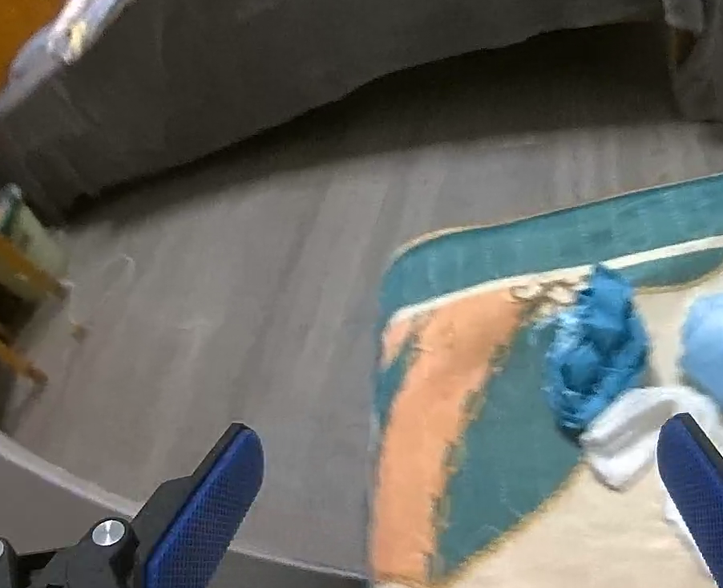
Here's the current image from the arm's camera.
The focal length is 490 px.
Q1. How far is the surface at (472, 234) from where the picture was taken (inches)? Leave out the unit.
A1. 12.2

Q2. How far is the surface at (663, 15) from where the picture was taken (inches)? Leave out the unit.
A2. 19.7

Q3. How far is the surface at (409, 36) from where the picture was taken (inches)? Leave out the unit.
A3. 27.2

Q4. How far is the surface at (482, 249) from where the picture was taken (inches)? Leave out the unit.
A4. 11.6

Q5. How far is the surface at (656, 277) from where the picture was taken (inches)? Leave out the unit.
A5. 9.1

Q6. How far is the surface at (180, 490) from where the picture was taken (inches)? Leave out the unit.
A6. 3.4

